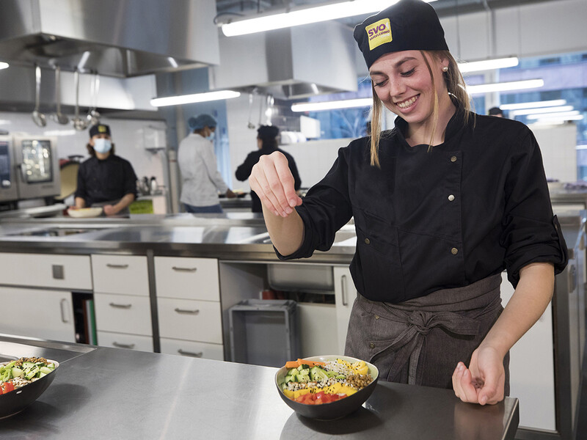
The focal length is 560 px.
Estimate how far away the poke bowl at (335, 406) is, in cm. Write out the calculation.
Edges: (275, 381), (377, 381)
Physical size: about 18.5 cm
Size in the image = 377 - 275 = 102 px
Distance = focal length * physical size / size in the image = 560 * 18.5 / 102 = 101.6 cm
